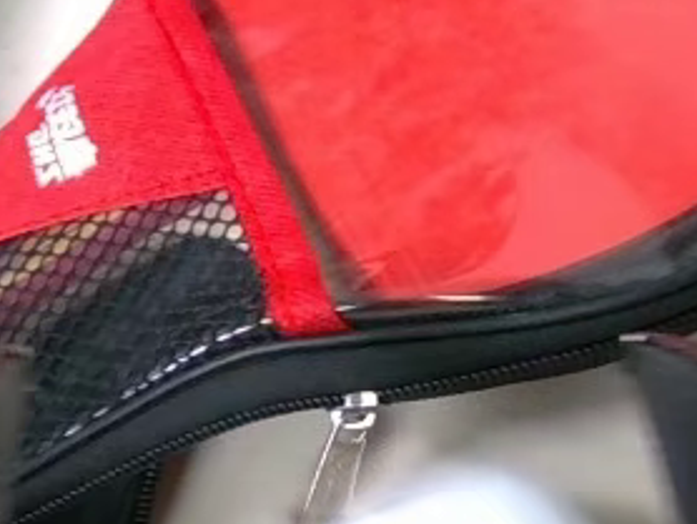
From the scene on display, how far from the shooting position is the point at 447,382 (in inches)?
7.78

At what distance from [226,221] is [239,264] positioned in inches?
0.44

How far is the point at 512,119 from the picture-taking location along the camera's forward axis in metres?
0.20

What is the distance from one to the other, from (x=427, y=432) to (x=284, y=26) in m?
0.10

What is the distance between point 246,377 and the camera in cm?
20.3

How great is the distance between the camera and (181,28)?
23.8cm

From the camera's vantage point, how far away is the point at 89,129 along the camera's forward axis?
0.783 feet

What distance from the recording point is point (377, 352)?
0.20 metres

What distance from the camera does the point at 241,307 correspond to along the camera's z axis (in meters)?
0.20

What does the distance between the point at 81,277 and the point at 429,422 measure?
0.279 feet

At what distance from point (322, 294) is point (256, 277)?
0.051 feet

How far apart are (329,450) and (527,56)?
3.81 inches

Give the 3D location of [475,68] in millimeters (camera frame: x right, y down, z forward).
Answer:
(25, -39, 209)

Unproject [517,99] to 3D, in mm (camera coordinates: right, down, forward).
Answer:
(33, -32, 205)

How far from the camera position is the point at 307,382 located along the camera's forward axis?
7.98 inches

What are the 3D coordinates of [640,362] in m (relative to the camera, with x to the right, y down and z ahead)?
(0.031, 0.011, 0.111)

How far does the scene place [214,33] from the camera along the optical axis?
23.5cm
